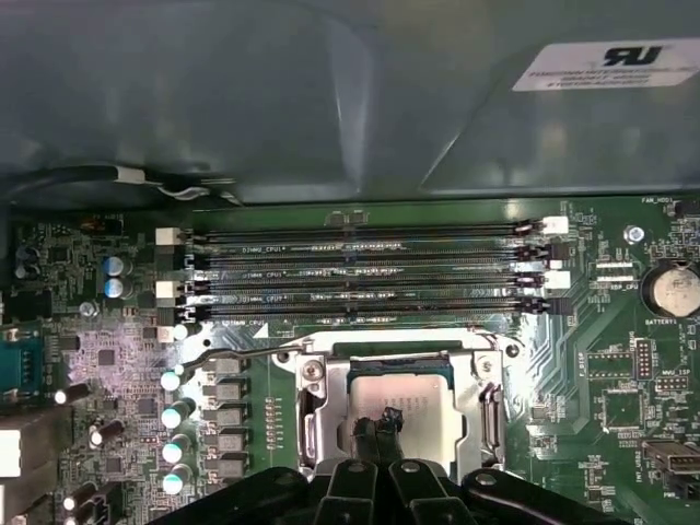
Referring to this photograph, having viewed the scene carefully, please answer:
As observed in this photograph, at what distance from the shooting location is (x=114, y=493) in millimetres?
178

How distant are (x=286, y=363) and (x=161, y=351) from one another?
54 mm

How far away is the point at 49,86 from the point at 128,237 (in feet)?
0.371

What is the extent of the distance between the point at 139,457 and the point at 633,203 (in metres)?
0.236

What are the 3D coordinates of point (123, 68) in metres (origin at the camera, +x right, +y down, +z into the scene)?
(-0.039, -0.035, 0.075)

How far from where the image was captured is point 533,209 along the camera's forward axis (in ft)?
0.594

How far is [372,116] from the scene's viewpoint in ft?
0.314

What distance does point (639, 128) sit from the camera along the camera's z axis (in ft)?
0.339

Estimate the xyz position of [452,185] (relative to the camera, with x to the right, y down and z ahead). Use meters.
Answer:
(0.040, -0.032, 0.167)

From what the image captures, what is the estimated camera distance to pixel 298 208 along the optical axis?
0.184 m

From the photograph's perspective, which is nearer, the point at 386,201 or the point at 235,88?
the point at 235,88

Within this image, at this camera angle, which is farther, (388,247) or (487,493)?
(388,247)

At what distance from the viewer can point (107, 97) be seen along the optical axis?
0.283 feet

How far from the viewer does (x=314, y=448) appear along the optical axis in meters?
0.171

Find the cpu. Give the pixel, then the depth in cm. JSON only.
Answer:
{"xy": [421, 401], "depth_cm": 17.3}

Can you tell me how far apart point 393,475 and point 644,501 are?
14.1 cm

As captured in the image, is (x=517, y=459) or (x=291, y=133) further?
(x=517, y=459)

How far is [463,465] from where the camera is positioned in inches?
6.81
